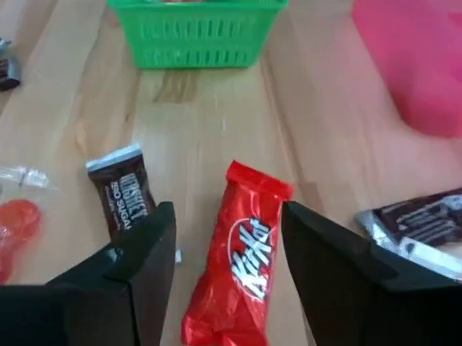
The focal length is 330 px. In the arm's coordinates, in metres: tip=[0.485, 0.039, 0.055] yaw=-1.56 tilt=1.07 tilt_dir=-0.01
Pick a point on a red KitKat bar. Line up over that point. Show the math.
Red KitKat bar: pixel (240, 255)
Where the gripper would land: (227, 267)
Gap right in the image ≈ 0.006 m
Gap up in the image ≈ 0.006 m
Image right, in the arm's axes = (cos(yaw), sin(yaw)) = (cos(-1.56), sin(-1.56)) = (0.011, -1.000)
Image up, in the arm's axes = (-sin(yaw), cos(yaw)) = (1.000, 0.011)
Move = gap right * image right + gap up * image up = 0.006 * (0.011, -1.000) + 0.006 * (1.000, 0.011) = (0.006, -0.006) m
Goal = tip + move = (0.485, 0.039) + (0.006, -0.006) = (0.491, 0.033) m
Distance to move = sqrt(0.006^2 + (-0.006)^2) = 0.008 m
Lined up already (within 0.02 m)? 0.008 < 0.02, so yes
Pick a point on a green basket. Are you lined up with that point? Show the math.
Green basket: pixel (199, 27)
Where the gripper would land: (227, 267)
Gap right in the image ≈ -0.014 m
Gap up in the image ≈ 0.147 m
Image right, in the arm's axes = (cos(yaw), sin(yaw)) = (cos(-1.56), sin(-1.56)) = (0.011, -1.000)
Image up, in the arm's axes = (-sin(yaw), cos(yaw)) = (1.000, 0.011)
Move = gap right * image right + gap up * image up = -0.014 * (0.011, -1.000) + 0.147 * (1.000, 0.011) = (0.147, 0.016) m
Goal = tip + move = (0.485, 0.039) + (0.147, 0.016) = (0.632, 0.055) m
Distance to move = sqrt(0.147^2 + 0.016^2) = 0.148 m
Lined up (within 0.02 m)? 0.148 >= 0.02, so no
